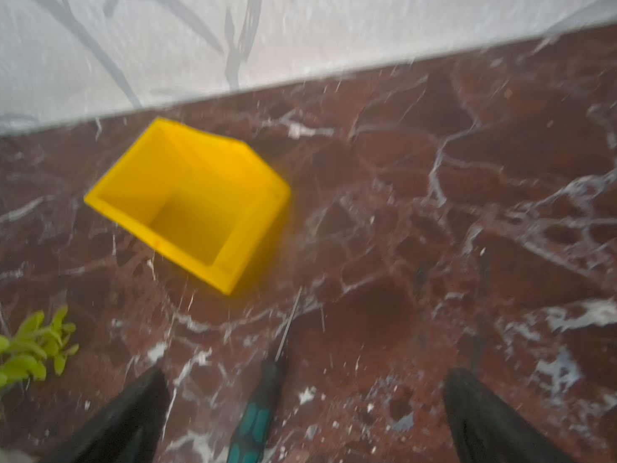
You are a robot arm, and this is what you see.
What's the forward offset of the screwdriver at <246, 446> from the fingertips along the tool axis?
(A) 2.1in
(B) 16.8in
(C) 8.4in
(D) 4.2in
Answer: (A)
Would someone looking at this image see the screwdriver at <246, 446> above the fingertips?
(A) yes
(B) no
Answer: (B)
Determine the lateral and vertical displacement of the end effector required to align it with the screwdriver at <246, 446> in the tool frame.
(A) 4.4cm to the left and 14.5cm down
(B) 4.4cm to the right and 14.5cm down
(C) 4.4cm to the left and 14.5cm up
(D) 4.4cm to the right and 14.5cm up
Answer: (A)
